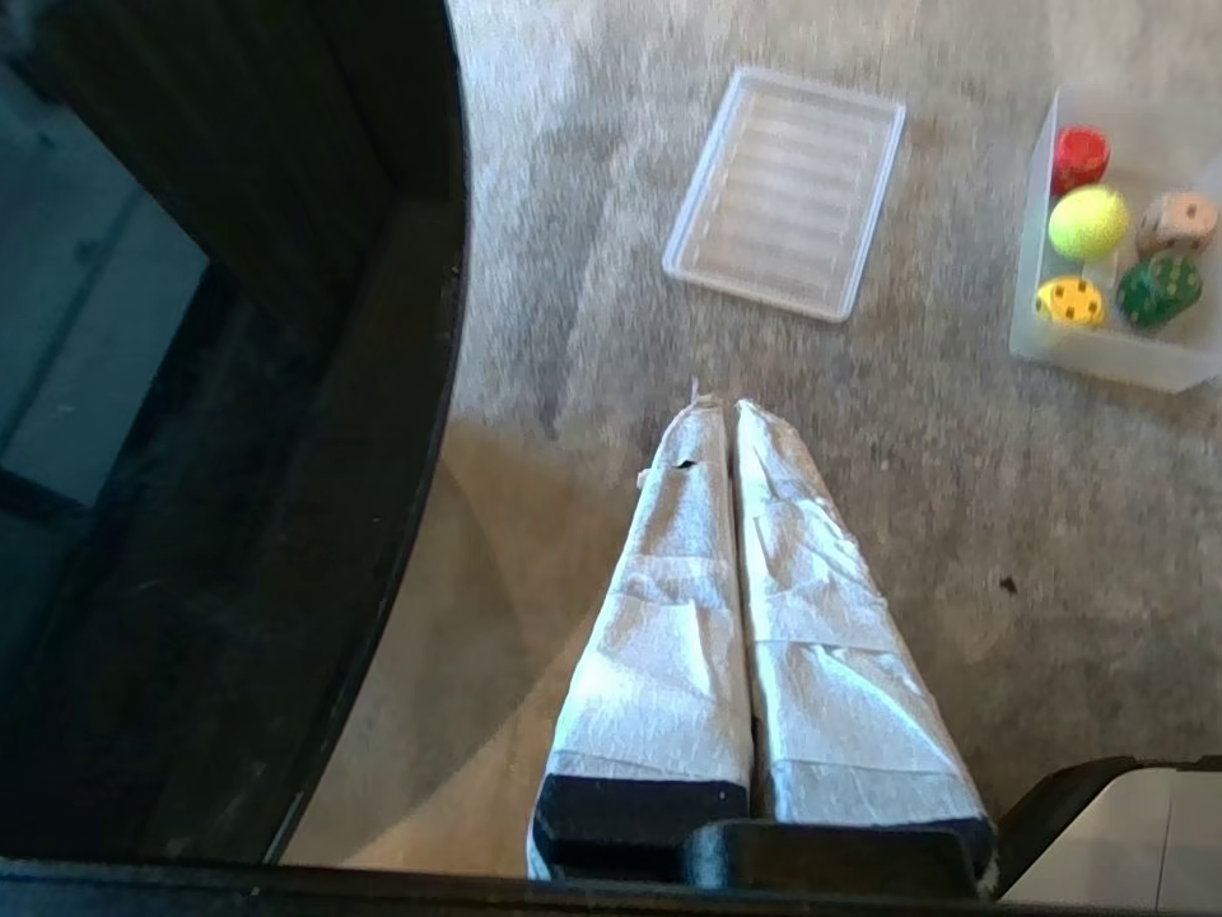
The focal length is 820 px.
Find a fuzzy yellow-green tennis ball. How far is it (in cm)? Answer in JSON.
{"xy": [1090, 212], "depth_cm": 75.0}
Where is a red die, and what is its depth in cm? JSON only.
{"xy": [1080, 144], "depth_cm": 78.5}
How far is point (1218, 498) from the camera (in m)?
0.71
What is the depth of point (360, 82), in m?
0.32
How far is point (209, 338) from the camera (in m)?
0.28
